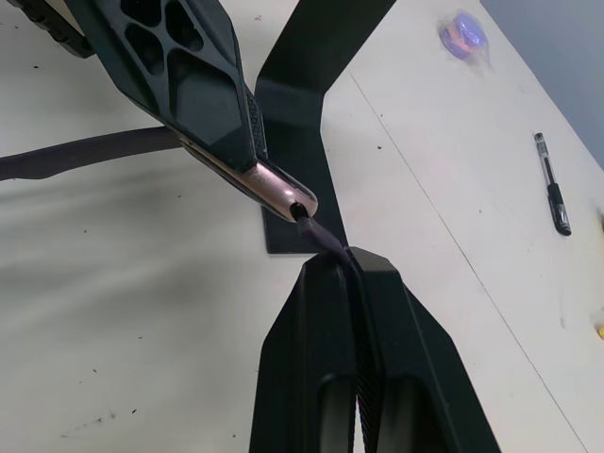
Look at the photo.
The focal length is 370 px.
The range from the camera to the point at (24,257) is 15 centimetres.
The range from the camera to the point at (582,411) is 28 centimetres.
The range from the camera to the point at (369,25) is 20 centimetres.
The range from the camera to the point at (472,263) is 29 centimetres.
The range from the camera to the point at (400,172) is 30 centimetres.
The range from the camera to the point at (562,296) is 34 centimetres.
